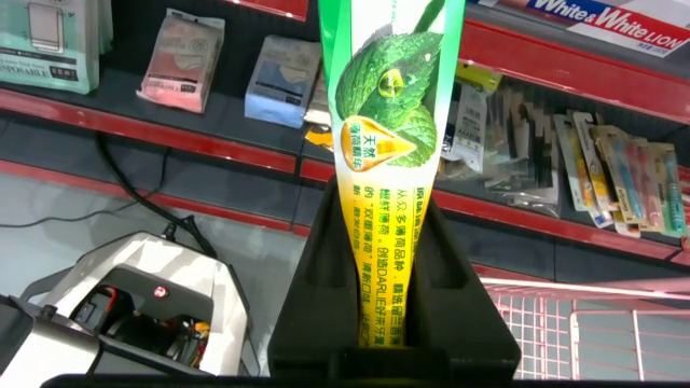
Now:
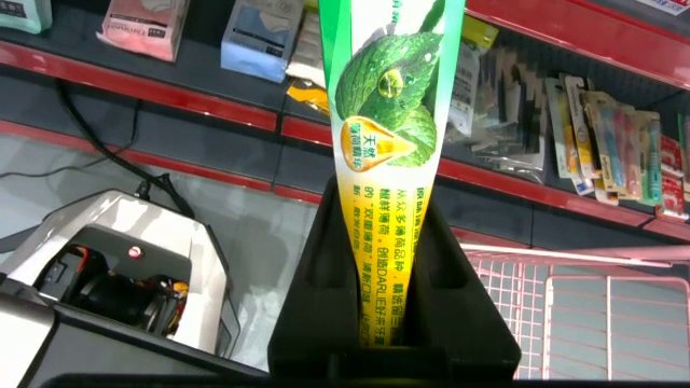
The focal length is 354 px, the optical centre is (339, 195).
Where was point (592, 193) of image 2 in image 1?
[612, 225]
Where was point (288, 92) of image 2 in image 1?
[306, 136]
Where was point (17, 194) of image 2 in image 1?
[54, 238]
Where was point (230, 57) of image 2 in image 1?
[253, 107]
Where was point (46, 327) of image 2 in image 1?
[92, 355]
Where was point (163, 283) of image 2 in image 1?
[185, 323]
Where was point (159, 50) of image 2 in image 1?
[189, 103]
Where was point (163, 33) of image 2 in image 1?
[193, 89]
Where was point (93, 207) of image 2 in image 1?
[123, 248]
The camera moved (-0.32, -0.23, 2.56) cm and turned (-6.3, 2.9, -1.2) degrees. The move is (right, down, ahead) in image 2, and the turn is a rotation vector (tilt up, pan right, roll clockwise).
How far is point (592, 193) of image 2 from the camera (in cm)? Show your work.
Match in image 1: (612, 225)
Lens distortion: small
Without the rotation = (612, 225) rotated by (6.3, -2.9, 1.2) degrees = (583, 191)
Disparity in x = 583 - 592 = -9 px, too small to triangulate
Depth by eye: about 77.8 cm
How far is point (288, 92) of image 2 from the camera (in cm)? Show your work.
Match in image 1: (306, 136)
Lens distortion: small
Without the rotation = (306, 136) rotated by (6.3, -2.9, 1.2) degrees = (288, 94)
Disparity in y = 94 - 92 = 2 px, too small to triangulate
Depth by eye: about 68.8 cm
